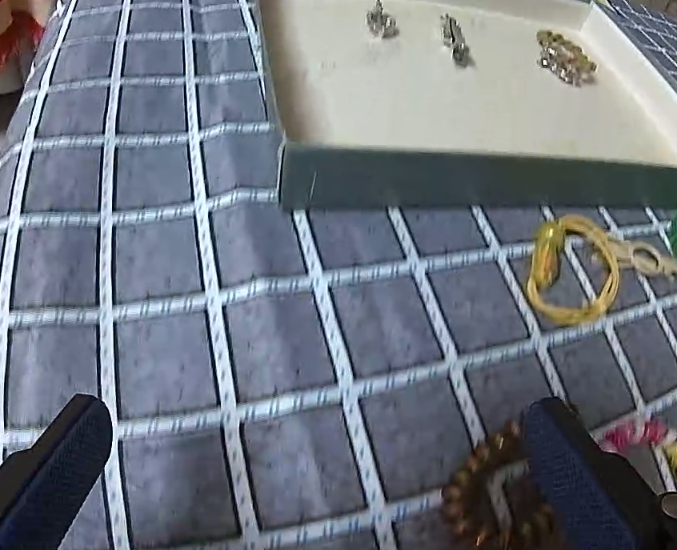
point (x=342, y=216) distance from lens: 7.8 in
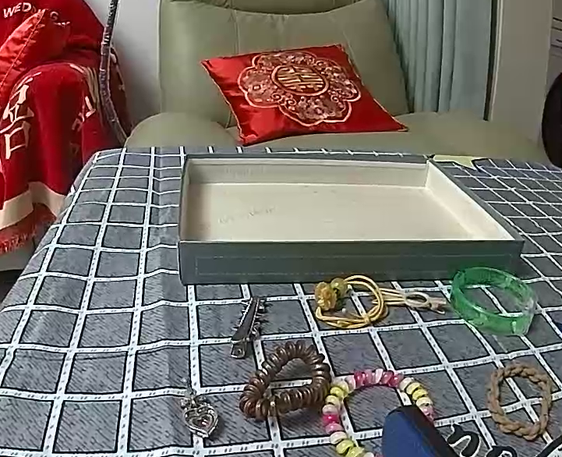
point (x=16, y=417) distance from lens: 8.5 in
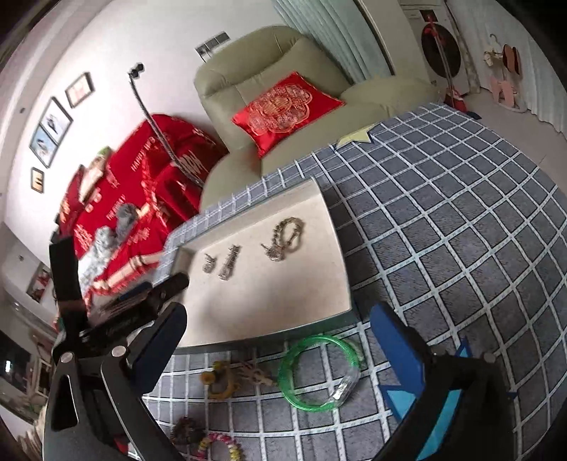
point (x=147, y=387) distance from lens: 2.4 in
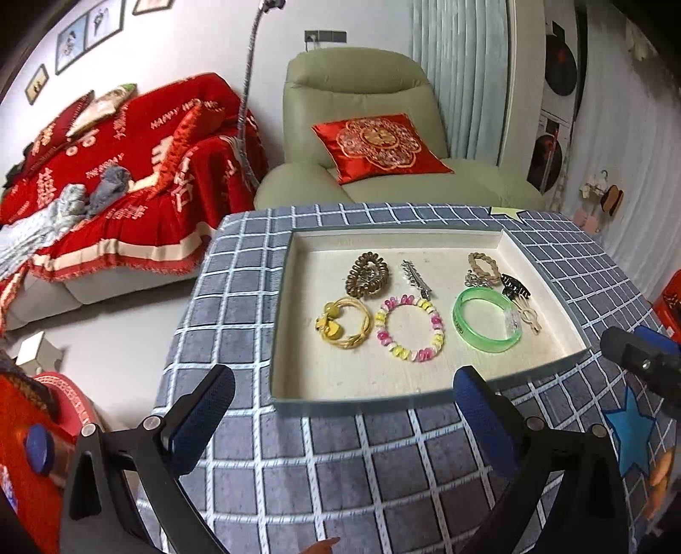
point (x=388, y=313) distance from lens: 9.7 in
